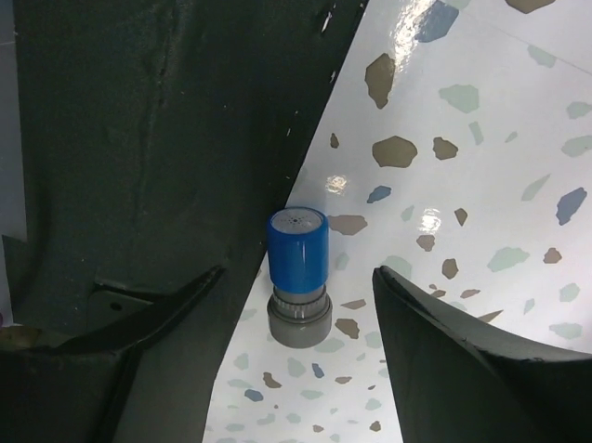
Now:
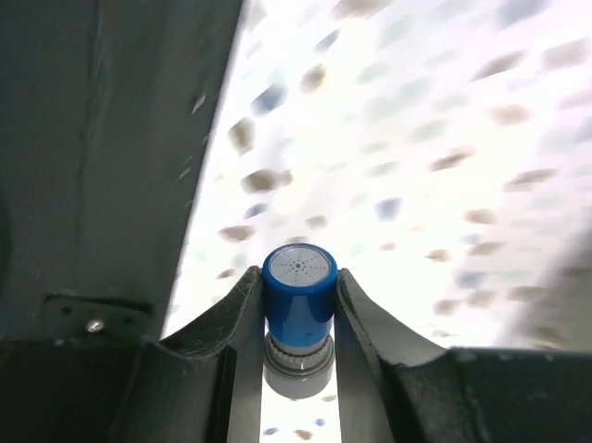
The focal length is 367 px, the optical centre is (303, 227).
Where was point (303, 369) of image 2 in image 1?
moved
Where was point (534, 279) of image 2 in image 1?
out of view
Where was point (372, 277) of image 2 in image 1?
[516, 298]
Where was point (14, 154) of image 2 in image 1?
[57, 92]
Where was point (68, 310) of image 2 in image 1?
[117, 306]
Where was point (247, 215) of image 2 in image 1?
[366, 202]
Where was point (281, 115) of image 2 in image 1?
[448, 50]
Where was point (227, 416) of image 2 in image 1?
on the gripper
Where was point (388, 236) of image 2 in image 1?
[556, 245]
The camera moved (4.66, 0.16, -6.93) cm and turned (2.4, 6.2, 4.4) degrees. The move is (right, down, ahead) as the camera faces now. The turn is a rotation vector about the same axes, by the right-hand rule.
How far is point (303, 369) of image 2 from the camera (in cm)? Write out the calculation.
Match in image 1: it moved, so can't triangulate
Depth by eye ≈ 14.0 cm
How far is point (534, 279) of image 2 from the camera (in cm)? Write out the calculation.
Match in image 1: out of view, so can't triangulate
Depth by eye ≈ 30.2 cm
